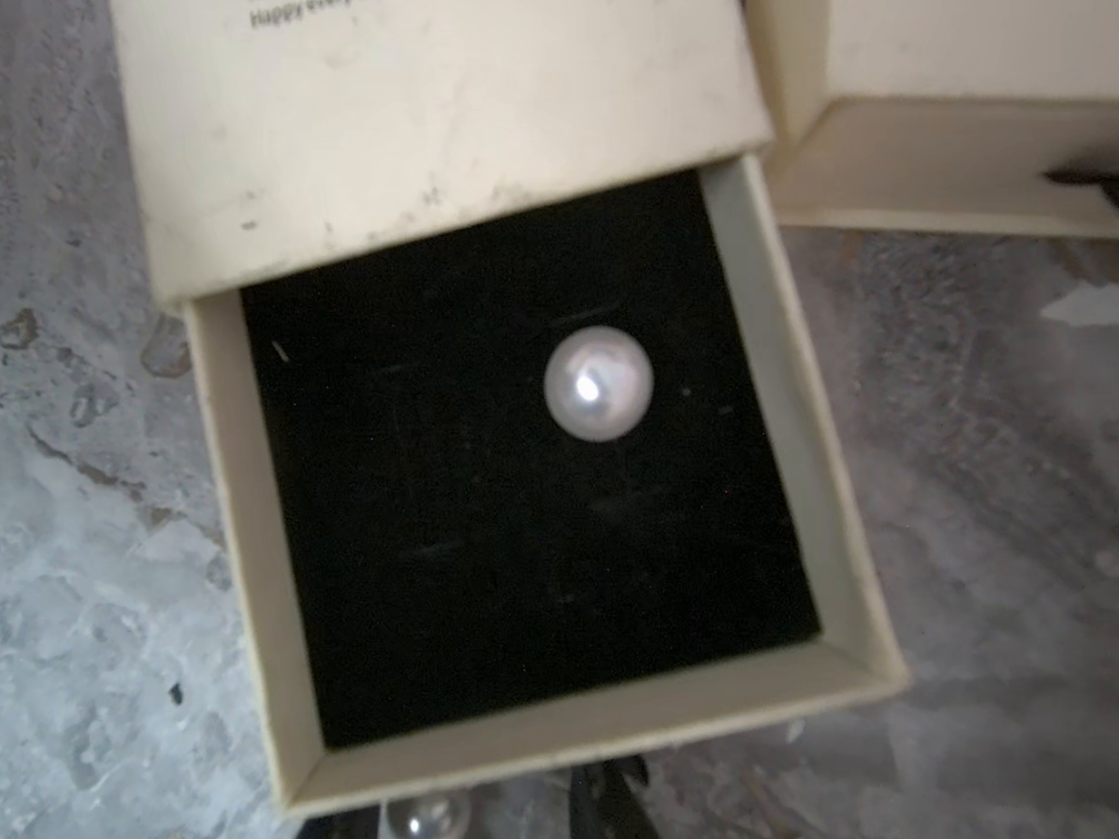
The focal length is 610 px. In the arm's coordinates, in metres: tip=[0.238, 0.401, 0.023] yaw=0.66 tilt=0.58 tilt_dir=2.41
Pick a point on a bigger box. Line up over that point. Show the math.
Bigger box: pixel (409, 69)
Going straight down, the gripper lands at: (490, 759)
Error right in the picture ~ -0.009 m
Error up in the picture ~ 0.098 m
Picture right, in the arm's axes = (cos(yaw), sin(yaw)) = (cos(0.66), sin(0.66)) = (0.790, 0.613)
Picture up, in the arm's axes = (-sin(yaw), cos(yaw)) = (-0.613, 0.790)
Move = error right * picture right + error up * picture up = -0.009 * (0.790, 0.613) + 0.098 * (-0.613, 0.790) = (-0.067, 0.072) m
Goal = tip + move = (0.238, 0.401) + (-0.067, 0.072) = (0.171, 0.473) m
Distance to move = sqrt((-0.067)**2 + 0.072**2) = 0.098 m
Lined up before the move (within 0.02 m)? 0.098 >= 0.02, so no
